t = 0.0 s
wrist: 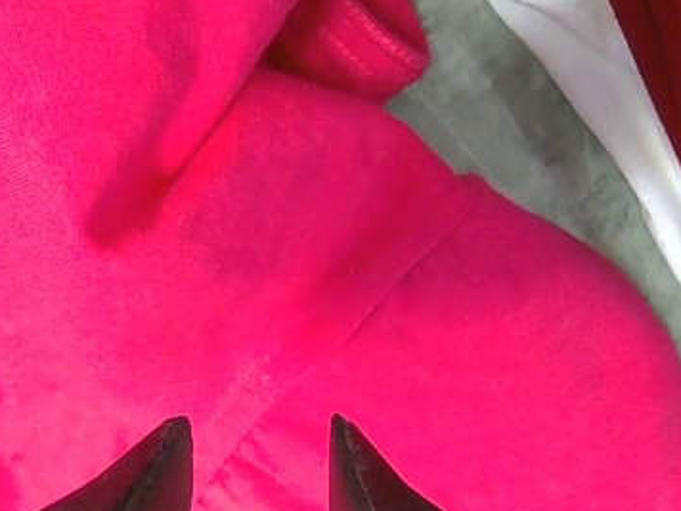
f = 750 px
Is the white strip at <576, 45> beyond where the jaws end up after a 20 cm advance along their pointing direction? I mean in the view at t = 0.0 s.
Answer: no
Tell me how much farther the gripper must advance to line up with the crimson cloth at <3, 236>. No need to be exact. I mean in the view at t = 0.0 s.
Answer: 5 cm
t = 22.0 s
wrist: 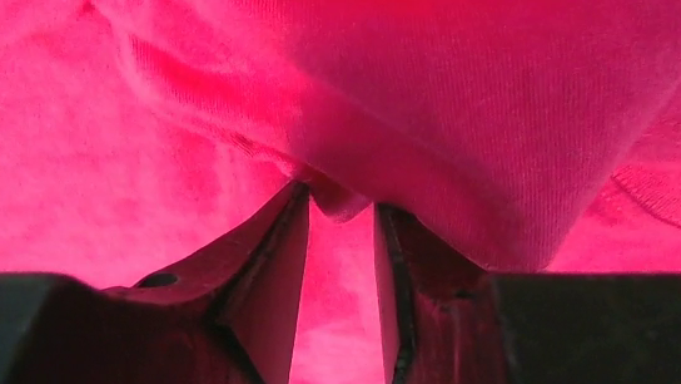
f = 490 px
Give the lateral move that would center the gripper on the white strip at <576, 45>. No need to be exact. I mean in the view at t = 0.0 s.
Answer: right 8 cm
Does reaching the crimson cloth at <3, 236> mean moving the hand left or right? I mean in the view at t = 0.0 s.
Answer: left
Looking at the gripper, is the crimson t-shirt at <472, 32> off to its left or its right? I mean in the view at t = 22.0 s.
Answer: right
